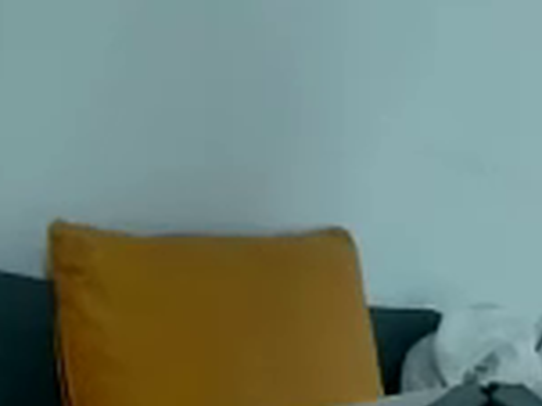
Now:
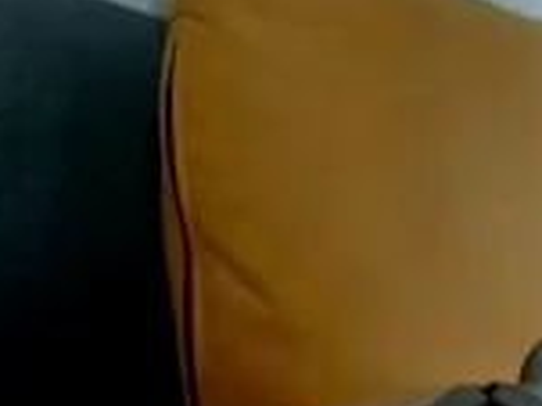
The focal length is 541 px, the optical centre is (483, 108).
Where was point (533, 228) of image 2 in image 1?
[308, 401]
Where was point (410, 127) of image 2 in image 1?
[207, 353]
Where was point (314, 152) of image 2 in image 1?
[144, 380]
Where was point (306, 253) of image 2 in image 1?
out of view
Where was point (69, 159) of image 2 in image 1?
[5, 381]
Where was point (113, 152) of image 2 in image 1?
[31, 374]
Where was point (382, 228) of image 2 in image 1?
out of view
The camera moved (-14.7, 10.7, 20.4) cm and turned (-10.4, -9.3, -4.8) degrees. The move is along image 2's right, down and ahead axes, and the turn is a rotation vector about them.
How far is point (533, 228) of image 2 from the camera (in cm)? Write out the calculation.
In image 1: (308, 401)
Lens distortion: too large to triangulate
Estimated depth ≈ 37.1 cm
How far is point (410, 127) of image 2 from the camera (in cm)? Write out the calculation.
In image 1: (207, 353)
Lens distortion: too large to triangulate
Estimated depth ≈ 30.0 cm
